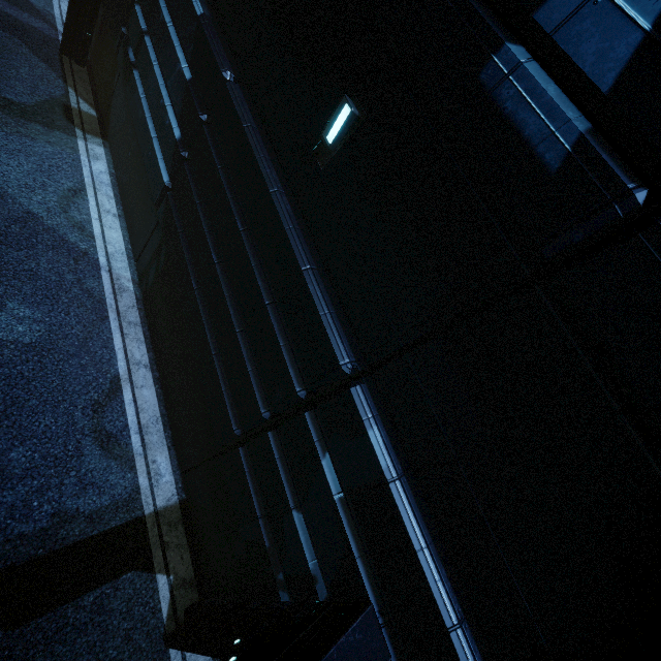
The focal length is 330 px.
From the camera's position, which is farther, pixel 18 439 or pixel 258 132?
pixel 18 439

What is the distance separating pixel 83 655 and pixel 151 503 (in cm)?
235

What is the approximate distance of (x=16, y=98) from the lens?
9664 mm

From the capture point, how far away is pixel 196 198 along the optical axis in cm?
684

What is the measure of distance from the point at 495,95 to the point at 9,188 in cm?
1103

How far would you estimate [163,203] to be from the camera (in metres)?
7.82

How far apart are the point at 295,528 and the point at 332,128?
572 centimetres

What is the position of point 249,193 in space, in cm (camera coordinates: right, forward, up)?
(-137, 560, 232)

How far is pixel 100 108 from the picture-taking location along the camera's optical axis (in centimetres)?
1174

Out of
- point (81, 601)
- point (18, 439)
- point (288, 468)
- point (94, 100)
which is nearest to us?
point (288, 468)

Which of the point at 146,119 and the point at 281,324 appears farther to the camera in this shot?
the point at 146,119

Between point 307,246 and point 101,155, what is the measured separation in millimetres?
10150

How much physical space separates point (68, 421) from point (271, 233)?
19.3ft

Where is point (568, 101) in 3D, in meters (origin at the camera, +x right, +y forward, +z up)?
(2.00, 2.78, 1.93)

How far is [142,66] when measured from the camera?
28.3 ft

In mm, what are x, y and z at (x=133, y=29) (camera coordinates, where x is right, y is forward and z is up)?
(-5367, 9016, 8213)

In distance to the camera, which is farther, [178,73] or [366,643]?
[178,73]

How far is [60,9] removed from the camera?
12.8 meters

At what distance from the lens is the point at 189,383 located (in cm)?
747

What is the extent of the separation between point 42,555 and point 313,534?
4.97 m

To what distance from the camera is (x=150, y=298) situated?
29.2 feet

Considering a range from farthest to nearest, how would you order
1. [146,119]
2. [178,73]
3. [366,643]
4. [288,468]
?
1. [146,119]
2. [178,73]
3. [288,468]
4. [366,643]

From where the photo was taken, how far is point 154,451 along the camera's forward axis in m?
7.66
